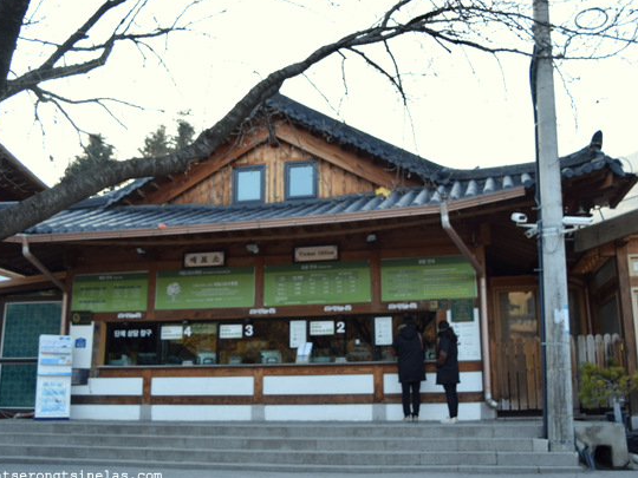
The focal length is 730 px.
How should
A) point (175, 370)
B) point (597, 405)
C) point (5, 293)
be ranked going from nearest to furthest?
point (597, 405), point (175, 370), point (5, 293)

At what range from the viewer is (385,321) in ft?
40.5

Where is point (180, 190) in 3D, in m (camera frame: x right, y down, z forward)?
(-2.94, -1.03, 15.41)

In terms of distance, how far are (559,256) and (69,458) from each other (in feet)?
24.1

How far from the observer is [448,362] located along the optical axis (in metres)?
10.9

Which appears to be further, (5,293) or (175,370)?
(5,293)

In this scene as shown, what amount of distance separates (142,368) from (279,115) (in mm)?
5592

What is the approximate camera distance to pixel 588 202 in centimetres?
1171

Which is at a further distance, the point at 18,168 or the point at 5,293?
the point at 18,168

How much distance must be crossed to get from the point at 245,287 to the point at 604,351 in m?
6.07

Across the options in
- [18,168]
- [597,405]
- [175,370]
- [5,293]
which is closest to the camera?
[597,405]

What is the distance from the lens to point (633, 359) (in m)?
10.8

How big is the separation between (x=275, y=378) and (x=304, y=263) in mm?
2039

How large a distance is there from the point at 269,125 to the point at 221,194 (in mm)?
6466

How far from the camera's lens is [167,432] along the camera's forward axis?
11.0 meters

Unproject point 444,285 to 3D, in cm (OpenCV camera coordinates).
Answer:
(208, 76, 1198)

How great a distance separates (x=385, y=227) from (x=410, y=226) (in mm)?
440

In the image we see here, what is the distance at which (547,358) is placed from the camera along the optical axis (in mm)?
8894

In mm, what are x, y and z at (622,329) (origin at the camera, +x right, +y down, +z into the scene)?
(4706, 1413, 11251)

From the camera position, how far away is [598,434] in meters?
8.98

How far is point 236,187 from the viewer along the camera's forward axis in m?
15.1

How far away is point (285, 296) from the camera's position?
1278 cm

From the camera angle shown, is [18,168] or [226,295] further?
[18,168]
